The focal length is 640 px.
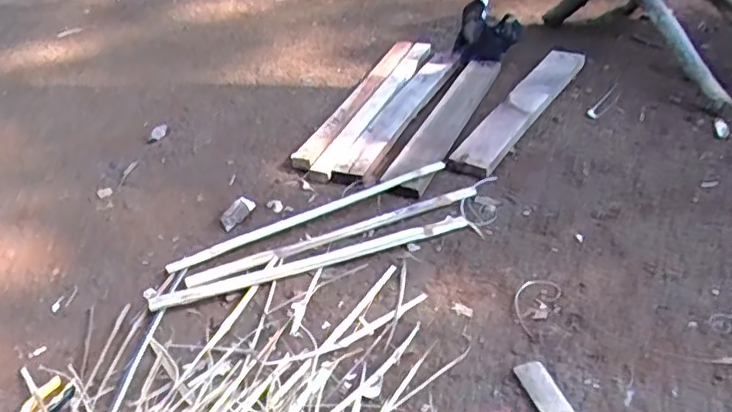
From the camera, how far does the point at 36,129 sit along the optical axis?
1.848 m

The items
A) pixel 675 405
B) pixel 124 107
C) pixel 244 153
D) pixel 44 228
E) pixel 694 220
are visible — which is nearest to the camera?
pixel 675 405

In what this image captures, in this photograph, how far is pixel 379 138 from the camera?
1.607 meters

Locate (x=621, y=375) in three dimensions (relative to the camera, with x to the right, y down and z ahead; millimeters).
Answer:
(383, 254, 955)

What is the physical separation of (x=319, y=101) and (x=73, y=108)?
0.765 m

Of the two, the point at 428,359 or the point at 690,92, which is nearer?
the point at 428,359

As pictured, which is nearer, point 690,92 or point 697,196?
point 697,196

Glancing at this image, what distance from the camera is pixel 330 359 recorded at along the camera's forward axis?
102.7 centimetres

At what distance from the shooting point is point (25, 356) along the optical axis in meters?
1.096

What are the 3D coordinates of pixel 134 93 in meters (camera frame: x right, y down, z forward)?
(-0.730, -0.355, 2.008)

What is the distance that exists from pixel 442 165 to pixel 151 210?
26.55 inches

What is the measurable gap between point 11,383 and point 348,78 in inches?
51.58

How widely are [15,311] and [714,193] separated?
4.440 ft

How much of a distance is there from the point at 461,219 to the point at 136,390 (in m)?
0.692

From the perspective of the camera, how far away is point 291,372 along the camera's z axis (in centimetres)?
98.8

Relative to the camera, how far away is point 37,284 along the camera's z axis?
4.120 feet

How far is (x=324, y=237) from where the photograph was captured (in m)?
1.314

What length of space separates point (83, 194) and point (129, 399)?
0.688m

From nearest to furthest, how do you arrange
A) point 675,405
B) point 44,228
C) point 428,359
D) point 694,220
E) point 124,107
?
1. point 675,405
2. point 428,359
3. point 694,220
4. point 44,228
5. point 124,107

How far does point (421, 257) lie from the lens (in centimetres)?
122.2

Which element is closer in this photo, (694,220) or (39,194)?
(694,220)

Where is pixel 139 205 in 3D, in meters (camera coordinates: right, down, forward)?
(-0.528, -0.001, 1.484)

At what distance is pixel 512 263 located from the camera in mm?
1192
